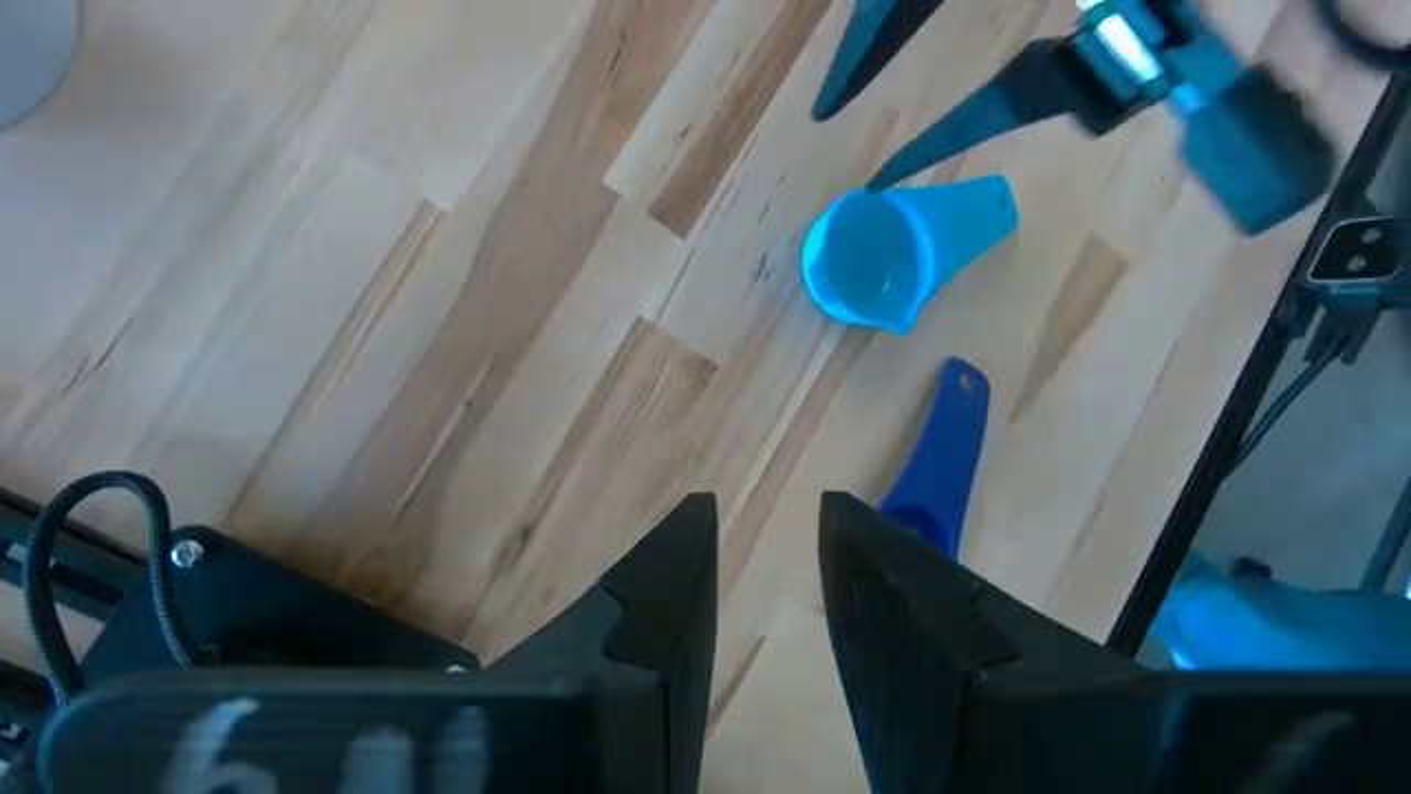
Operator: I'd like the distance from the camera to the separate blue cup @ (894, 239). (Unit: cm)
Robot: It's roughly 31.5 centimetres from the lens.
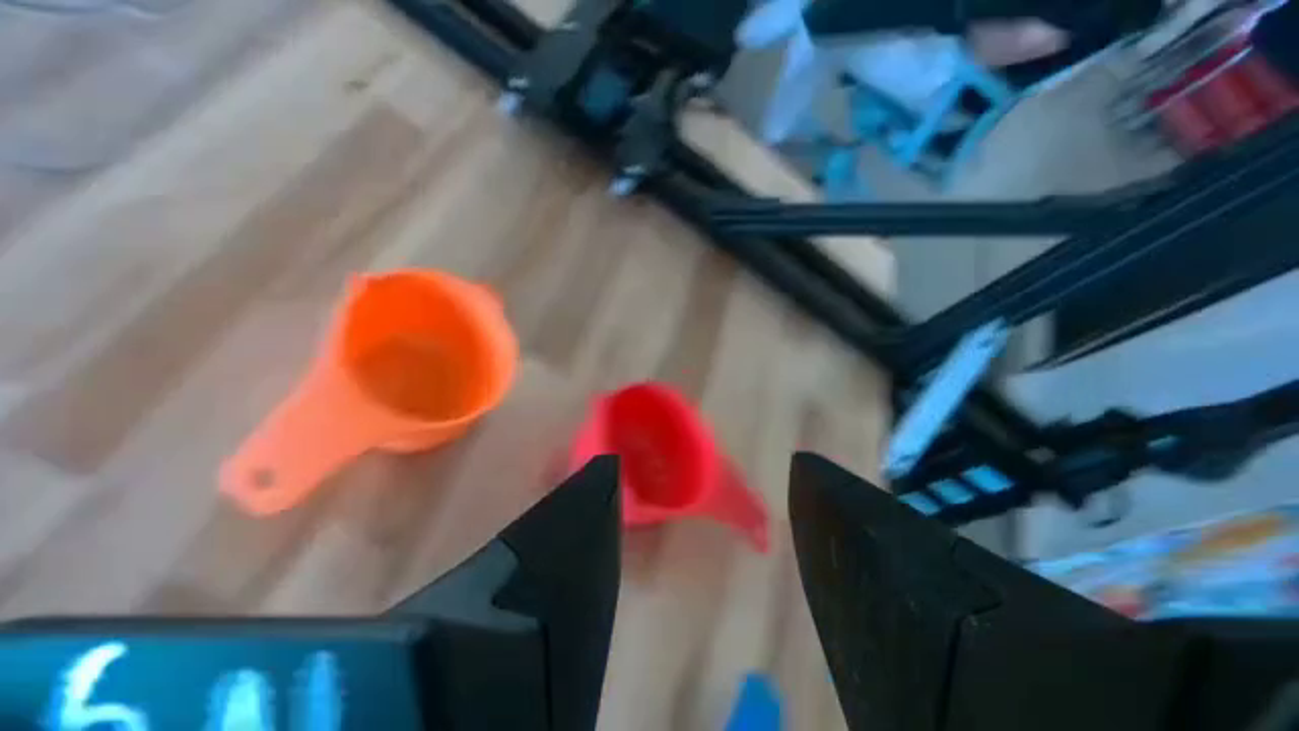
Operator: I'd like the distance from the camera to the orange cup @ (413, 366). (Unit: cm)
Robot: It's roughly 36.4 centimetres from the lens.
